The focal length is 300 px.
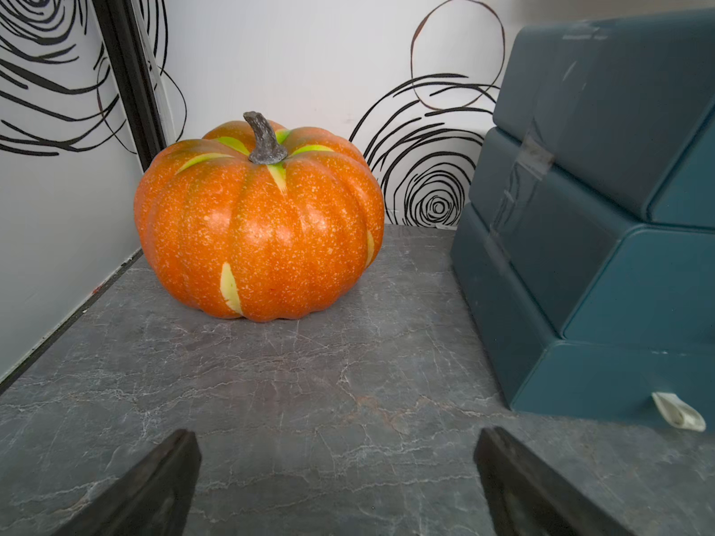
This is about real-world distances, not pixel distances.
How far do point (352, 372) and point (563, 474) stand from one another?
0.504 feet

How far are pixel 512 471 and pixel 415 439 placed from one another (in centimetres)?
14.9

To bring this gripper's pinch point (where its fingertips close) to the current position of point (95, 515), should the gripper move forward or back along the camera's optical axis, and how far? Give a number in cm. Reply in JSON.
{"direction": "back", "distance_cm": 3.7}

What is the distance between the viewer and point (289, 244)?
0.21 meters

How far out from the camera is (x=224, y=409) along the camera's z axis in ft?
0.69

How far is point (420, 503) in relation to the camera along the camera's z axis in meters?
0.18

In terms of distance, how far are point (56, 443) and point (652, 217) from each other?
1.164ft

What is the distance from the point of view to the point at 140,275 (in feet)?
1.01

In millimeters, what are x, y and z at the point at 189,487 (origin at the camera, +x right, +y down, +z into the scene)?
(-51, 62, 86)

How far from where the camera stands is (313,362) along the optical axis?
252mm

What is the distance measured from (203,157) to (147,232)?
0.235 ft

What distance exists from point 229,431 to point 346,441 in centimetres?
8.1

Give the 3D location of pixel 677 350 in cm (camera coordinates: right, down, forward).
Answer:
(19.1, 4.6, 19.3)

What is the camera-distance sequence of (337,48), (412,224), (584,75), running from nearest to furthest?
1. (584,75)
2. (337,48)
3. (412,224)

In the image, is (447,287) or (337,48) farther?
(337,48)

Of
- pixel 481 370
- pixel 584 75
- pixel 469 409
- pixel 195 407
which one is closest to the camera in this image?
pixel 584 75

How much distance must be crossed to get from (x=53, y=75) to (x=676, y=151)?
19.21 inches

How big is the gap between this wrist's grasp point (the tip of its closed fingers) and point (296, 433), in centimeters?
12.9

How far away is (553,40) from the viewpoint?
0.22m

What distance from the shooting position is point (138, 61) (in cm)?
36.7

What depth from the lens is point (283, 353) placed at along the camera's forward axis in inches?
10.01

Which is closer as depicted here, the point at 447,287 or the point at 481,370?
the point at 481,370

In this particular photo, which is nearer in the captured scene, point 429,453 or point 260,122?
point 429,453

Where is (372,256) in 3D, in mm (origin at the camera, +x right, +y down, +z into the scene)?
(12, -10, 275)

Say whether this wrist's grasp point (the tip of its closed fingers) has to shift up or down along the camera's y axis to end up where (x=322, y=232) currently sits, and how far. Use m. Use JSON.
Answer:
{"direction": "up", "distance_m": 0.076}

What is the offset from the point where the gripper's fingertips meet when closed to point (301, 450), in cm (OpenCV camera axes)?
(-3.1, 6.2, 10.2)

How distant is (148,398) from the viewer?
0.684ft
